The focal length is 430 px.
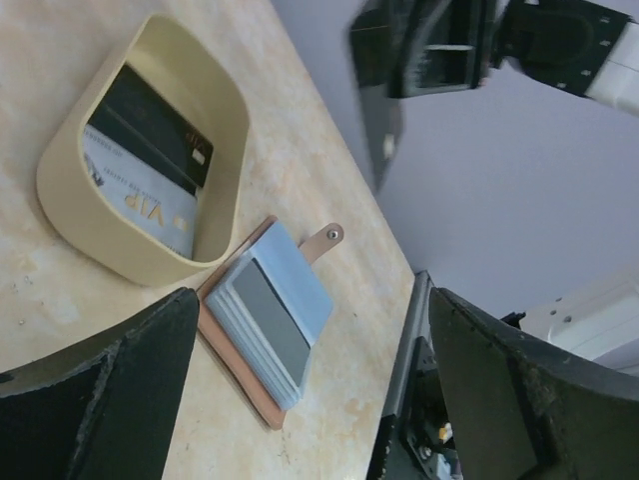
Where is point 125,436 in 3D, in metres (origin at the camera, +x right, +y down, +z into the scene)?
(-0.042, 0.042, 0.091)

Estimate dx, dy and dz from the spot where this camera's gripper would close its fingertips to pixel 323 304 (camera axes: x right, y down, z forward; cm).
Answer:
(0.7, 3.9, 24.0)

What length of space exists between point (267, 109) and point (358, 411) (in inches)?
13.00

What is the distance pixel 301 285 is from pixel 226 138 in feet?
0.443

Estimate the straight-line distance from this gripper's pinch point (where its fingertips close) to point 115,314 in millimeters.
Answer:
124

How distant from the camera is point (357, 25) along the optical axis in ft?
0.771

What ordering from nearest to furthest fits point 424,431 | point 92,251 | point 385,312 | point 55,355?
point 55,355 → point 92,251 → point 424,431 → point 385,312

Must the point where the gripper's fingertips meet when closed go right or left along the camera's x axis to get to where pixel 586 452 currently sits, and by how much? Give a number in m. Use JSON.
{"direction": "right", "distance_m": 0.042}

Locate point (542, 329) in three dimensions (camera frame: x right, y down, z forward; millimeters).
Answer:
(225, 90, 437)

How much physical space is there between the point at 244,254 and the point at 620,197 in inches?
24.73

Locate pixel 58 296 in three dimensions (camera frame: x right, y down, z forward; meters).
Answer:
(-0.121, 0.026, 0.196)

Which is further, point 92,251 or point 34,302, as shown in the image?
point 92,251

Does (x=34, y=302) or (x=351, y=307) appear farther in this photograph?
(x=351, y=307)

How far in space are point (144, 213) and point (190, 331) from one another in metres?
0.127

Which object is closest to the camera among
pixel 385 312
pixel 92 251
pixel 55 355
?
pixel 55 355

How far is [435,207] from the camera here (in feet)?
2.505

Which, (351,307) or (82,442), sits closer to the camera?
(82,442)

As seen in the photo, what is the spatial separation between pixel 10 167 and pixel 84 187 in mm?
49

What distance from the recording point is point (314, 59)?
2.419ft

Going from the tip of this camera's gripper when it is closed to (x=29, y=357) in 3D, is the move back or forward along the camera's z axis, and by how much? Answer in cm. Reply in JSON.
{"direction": "forward", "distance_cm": 2.7}

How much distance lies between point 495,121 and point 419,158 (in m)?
0.131

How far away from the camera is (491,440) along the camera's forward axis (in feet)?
0.314

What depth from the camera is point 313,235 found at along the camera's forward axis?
1.390ft

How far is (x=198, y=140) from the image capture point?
0.326 meters

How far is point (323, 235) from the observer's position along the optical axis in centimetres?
42.4

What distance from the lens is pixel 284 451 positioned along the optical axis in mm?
286

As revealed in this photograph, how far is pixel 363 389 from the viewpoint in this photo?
0.419m
